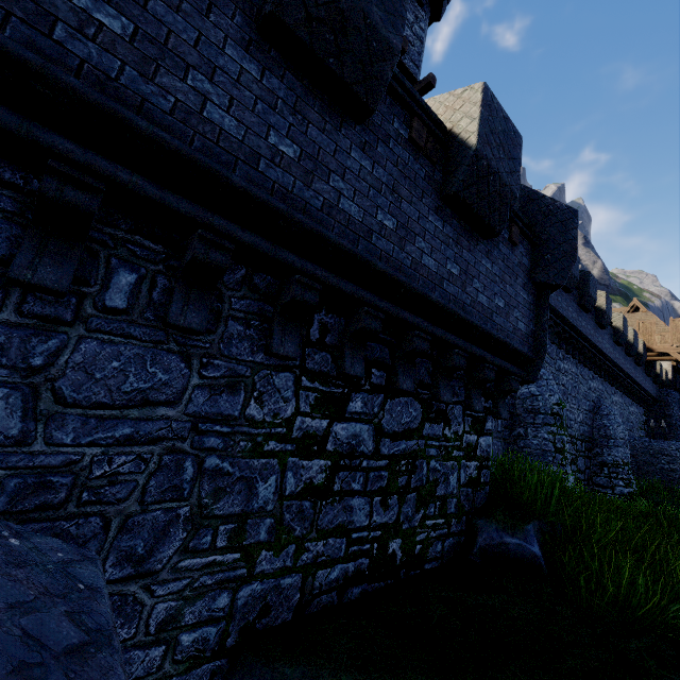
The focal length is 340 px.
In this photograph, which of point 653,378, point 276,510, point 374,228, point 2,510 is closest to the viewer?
point 2,510

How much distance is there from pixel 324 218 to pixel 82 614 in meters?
3.38

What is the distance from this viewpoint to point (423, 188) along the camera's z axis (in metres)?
4.73

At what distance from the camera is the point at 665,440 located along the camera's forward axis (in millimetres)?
23797

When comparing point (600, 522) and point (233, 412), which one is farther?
point (600, 522)

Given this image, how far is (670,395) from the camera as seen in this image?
101 ft

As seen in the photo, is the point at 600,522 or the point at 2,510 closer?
the point at 2,510

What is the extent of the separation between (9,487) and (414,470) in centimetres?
444

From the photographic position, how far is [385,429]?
4688 mm

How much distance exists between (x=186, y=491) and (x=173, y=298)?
1713 mm

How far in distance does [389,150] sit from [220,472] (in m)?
4.20

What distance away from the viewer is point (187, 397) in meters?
3.07

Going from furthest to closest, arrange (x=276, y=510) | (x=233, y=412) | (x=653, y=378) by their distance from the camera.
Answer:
(x=653, y=378), (x=276, y=510), (x=233, y=412)

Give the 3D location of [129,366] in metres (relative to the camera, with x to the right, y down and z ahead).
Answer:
(-1.73, 0.21, 2.79)

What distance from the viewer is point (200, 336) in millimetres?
3170

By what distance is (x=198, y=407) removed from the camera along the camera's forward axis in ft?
10.3

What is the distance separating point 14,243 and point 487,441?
7004mm

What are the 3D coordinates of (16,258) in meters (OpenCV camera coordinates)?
(-2.16, -0.54, 2.27)

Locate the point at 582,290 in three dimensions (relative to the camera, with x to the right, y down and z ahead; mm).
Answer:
(12518, -2548, 17531)

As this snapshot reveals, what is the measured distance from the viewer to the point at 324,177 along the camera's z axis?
3.60 meters

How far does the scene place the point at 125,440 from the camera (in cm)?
275

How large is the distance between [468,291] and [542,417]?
10.2 m
